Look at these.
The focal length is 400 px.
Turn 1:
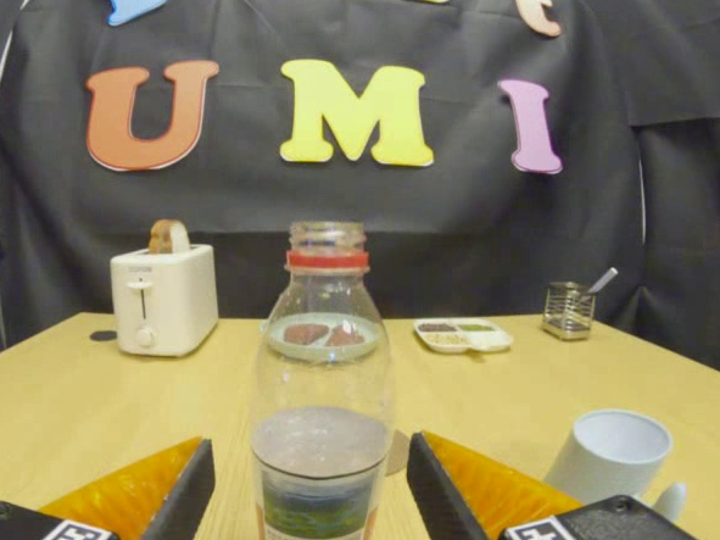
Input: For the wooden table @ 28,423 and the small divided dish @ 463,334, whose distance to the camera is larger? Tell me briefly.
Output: The small divided dish lies farther out.
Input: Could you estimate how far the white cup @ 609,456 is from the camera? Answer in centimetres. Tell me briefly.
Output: About 17 cm from the camera.
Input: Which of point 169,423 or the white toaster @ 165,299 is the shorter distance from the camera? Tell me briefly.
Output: Point 169,423 is nearer the lens.
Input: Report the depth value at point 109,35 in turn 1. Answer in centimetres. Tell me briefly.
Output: Approximately 67 cm.
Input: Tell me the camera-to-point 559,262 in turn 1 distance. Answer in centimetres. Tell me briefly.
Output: Somewhere near 96 cm.
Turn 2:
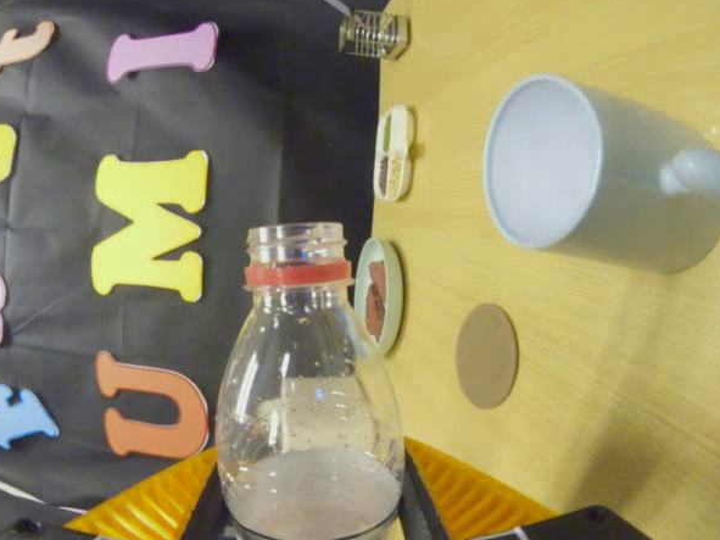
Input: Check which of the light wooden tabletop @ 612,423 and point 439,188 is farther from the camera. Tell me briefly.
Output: Point 439,188, by depth.
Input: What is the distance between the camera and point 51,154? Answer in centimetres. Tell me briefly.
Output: Maybe 72 cm.
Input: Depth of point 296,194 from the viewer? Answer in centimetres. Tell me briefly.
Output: That's 79 cm.
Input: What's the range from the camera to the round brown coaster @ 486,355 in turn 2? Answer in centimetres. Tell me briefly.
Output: Close to 36 cm.
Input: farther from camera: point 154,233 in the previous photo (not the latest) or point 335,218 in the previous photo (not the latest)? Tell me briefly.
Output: Probably point 335,218 in the previous photo (not the latest).
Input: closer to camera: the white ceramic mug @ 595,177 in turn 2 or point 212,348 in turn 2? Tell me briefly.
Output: The white ceramic mug @ 595,177 in turn 2, I think.
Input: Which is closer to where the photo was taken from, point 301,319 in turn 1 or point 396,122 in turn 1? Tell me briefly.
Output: Point 301,319 in turn 1 is closer to the camera.
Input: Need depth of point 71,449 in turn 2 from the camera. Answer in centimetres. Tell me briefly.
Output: Approximately 78 cm.
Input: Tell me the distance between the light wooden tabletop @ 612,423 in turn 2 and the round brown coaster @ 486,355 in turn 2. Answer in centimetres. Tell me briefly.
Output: Just about 17 cm.
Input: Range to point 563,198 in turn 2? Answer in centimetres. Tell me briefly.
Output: Close to 13 cm.
